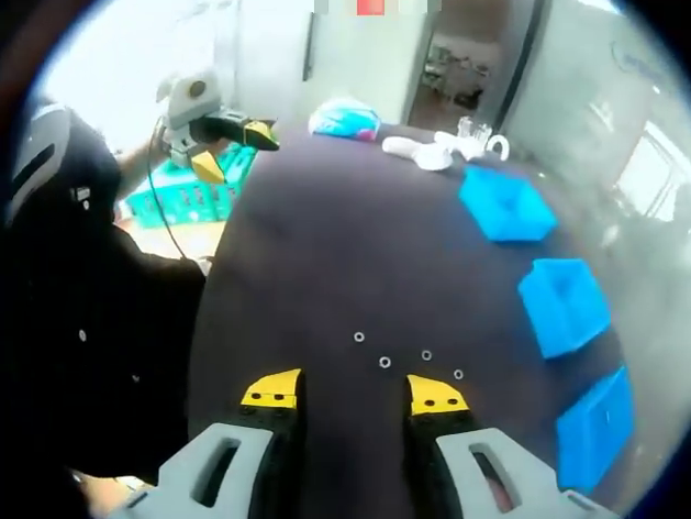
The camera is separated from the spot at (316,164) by 36.3 centimeters.
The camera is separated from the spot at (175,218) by 122.3 centimeters.
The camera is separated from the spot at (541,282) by 20.2 centimeters.
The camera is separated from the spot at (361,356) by 18.6 centimeters.
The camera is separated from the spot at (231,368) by 16.6 centimeters.
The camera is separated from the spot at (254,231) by 26.1 centimeters.
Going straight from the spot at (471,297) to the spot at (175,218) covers 164.3 centimeters.
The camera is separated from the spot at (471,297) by 23.2 centimeters.
